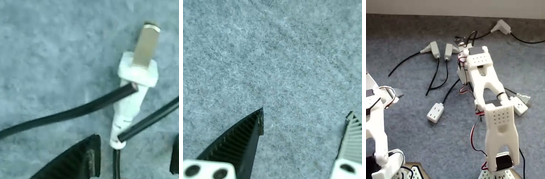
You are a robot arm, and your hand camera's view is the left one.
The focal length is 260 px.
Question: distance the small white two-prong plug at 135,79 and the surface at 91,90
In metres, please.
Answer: About 0.022 m.

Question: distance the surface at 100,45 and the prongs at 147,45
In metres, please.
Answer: About 0.020 m.

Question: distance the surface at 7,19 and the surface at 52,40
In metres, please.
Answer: About 0.019 m.

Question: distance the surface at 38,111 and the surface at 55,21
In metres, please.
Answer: About 0.042 m.

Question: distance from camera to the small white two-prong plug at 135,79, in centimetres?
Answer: The small white two-prong plug at 135,79 sits about 10.5 cm away.

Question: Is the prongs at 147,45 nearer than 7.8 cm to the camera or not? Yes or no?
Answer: no

